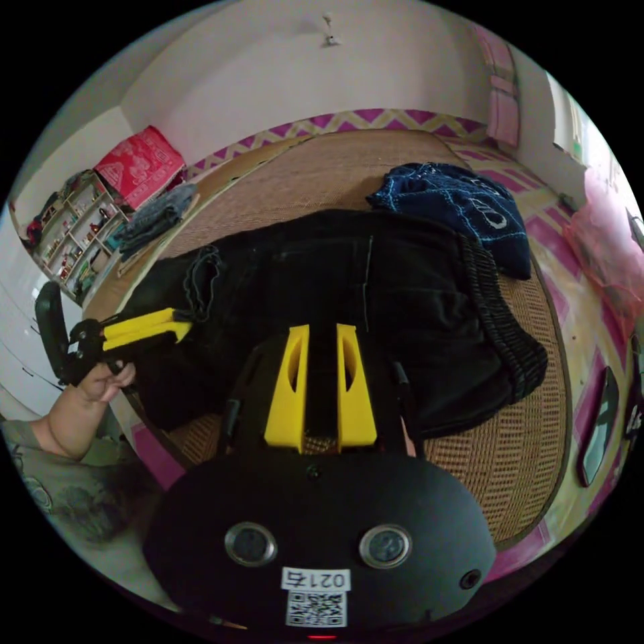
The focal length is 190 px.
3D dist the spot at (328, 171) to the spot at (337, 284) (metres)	0.59
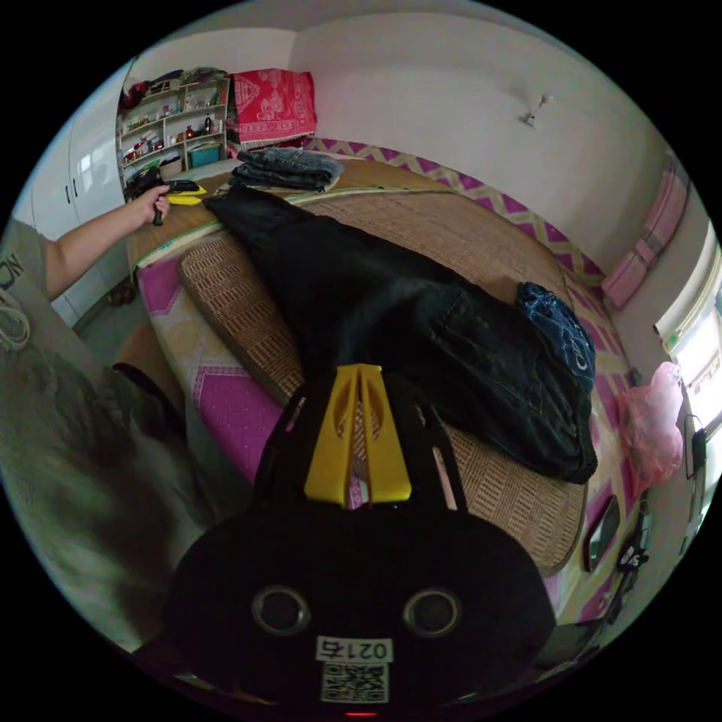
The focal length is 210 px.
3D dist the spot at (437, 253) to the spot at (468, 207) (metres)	1.11
